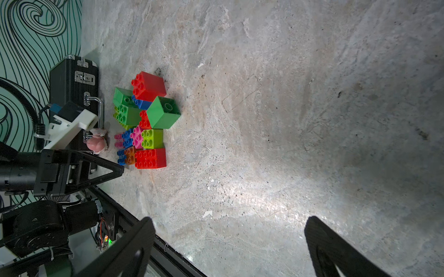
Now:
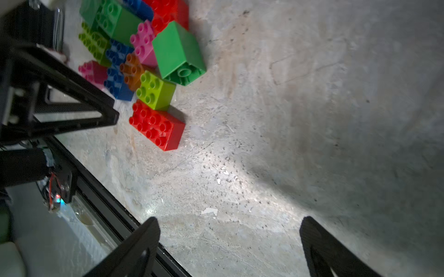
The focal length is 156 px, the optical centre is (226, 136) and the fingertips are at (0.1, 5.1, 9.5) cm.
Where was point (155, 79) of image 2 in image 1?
[149, 131]
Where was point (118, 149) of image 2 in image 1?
[143, 186]
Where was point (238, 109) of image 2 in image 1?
[210, 134]
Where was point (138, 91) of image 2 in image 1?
[142, 142]
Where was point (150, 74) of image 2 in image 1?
[146, 130]
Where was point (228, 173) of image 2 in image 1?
[213, 180]
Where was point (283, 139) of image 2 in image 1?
[239, 145]
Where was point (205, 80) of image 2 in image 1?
[188, 121]
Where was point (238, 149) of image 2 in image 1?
[215, 161]
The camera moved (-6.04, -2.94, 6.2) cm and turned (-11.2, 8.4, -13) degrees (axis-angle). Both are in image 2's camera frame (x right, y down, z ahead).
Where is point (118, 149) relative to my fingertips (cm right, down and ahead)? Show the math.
In image 1: (143, 186)
Lens distortion: small, but non-square pixels can throw off triangulation
Estimated depth ≈ 23.4 cm
Right of the camera ≈ -16.3 cm
Down from the camera ≈ 1.8 cm
From the fingertips = (right, down, depth) - fingertips = (-16.3, 1.8, 23.4) - (0.1, 5.1, 9.5) = (-16.4, -3.3, 13.9) cm
Is that point where the fingertips would close? no
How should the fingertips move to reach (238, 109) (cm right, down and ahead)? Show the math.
In image 1: (210, 134)
Lens distortion: small
Corrected for the turn = (210, 134) rotated by (11.2, -8.4, 13) degrees = (190, 96)
Parallax in x = 190 - 238 = -48 px
Pixels from centre = 190 - 226 = -36 px
Depth = (focal length · move right - pixels from centre · move ahead) / parallax = (156 · (-6.04) - (-36) · 6.2) / (-48) = (-942.24 - (-223.2)) / (-48) = -719.04 / (-48) = 15.0 cm
Right of the camera = (x - centre x) · depth / focal length = (238 - 226) · 15.0 / 156 = 1.2 cm
Down from the camera = (y - centre y) · depth / focal length = (109 - 136) · 15.0 / 156 = -2.6 cm
From the fingertips = (right, down, depth) - fingertips = (1.2, -2.6, 15.0) - (0.1, 5.1, 9.5) = (1.1, -7.7, 5.5) cm
Is that point where the fingertips would close? no
